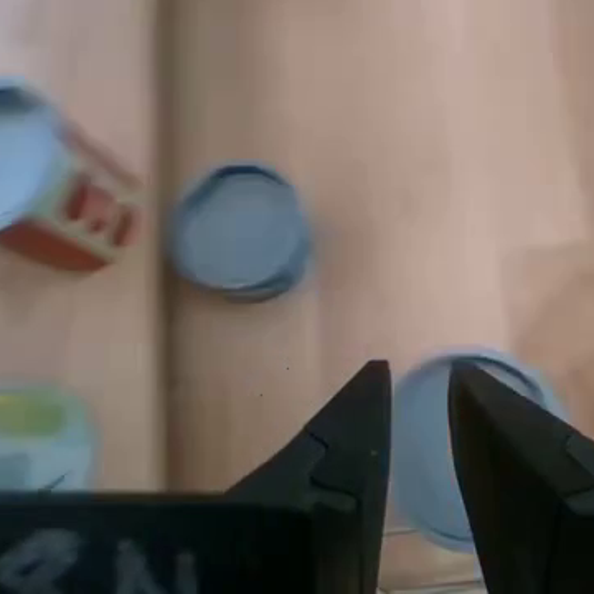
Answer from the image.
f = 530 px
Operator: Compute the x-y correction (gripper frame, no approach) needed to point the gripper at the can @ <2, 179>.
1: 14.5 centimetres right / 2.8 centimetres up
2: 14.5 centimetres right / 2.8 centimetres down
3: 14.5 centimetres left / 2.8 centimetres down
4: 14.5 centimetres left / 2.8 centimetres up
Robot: 4: 14.5 centimetres left / 2.8 centimetres up
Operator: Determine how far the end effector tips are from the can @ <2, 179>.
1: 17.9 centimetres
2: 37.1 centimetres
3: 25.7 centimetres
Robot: 1: 17.9 centimetres
